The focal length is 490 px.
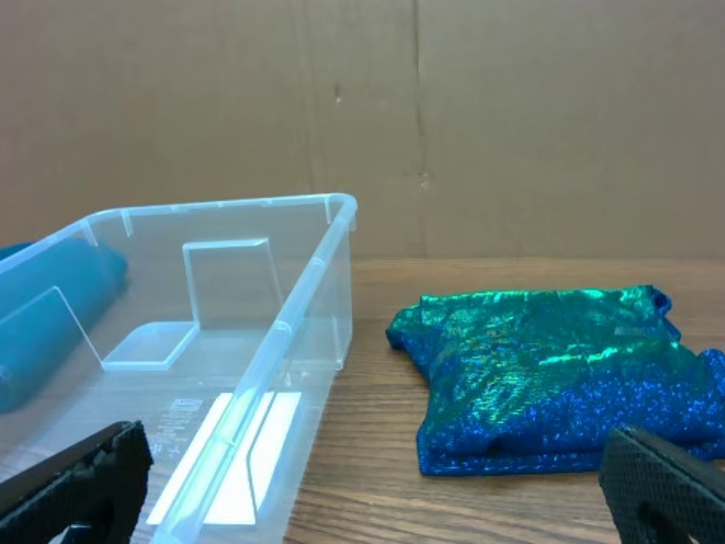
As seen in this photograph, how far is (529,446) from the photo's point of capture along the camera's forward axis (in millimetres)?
302

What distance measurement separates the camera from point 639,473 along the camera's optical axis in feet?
0.267

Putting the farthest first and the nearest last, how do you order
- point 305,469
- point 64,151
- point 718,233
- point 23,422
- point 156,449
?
1. point 64,151
2. point 718,233
3. point 23,422
4. point 156,449
5. point 305,469

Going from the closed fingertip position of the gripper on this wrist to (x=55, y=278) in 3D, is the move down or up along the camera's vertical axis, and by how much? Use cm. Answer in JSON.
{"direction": "up", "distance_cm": 2.8}

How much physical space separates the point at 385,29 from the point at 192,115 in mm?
280

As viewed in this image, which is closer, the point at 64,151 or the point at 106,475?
the point at 106,475

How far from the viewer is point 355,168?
62.7 centimetres

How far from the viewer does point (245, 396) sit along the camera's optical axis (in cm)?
22.2

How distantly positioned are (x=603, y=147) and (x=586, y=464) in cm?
37.5

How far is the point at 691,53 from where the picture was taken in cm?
48.4

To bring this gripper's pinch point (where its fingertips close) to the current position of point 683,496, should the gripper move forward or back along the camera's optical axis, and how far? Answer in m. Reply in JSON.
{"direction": "back", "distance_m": 0.024}

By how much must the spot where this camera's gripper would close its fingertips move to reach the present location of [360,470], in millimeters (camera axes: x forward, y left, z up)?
(238, 3, -101)

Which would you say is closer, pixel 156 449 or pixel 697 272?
pixel 156 449

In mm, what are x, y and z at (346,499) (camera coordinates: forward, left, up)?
(313, 10, -145)

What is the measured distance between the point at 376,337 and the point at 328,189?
0.808ft

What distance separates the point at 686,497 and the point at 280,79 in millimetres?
618

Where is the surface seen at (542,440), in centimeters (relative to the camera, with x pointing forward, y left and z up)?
(30.0, -11.2, -10.4)

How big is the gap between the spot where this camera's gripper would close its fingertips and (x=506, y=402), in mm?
237

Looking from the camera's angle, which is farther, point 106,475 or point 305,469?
point 305,469

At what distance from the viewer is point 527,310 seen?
0.418 m

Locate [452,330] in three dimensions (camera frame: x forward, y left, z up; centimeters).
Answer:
(40.4, -7.5, -4.8)

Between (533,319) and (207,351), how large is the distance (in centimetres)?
30.9

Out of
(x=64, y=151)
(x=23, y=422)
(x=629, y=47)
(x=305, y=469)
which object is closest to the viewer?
(x=305, y=469)

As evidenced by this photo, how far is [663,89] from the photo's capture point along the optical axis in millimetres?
503

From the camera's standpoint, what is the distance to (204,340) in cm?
50.6

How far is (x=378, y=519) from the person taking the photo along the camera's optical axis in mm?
297

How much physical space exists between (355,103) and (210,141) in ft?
0.685
